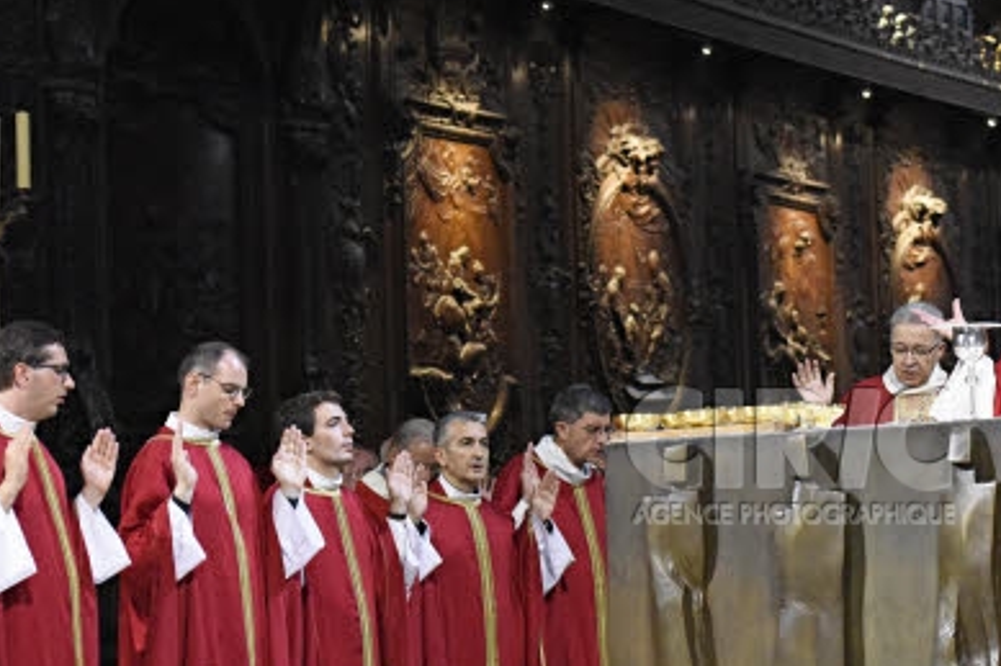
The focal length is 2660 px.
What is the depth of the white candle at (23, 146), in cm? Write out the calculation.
Edges: (22, 110), (24, 191)
Physical size ≈ 26.7 cm
Size in pixels = √((24 − 22)² + (191 − 110)²) = 81 px
Depth = focal length × physical size / size in pixels = 2660 × 26.7 / 81 = 876.8 cm
